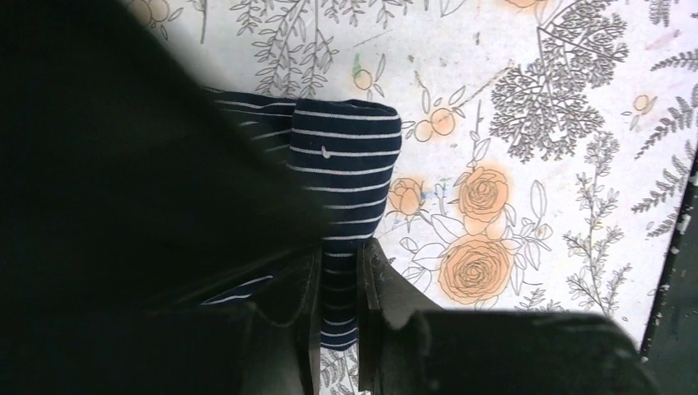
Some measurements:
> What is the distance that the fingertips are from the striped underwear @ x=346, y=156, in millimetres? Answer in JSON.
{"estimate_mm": 42}
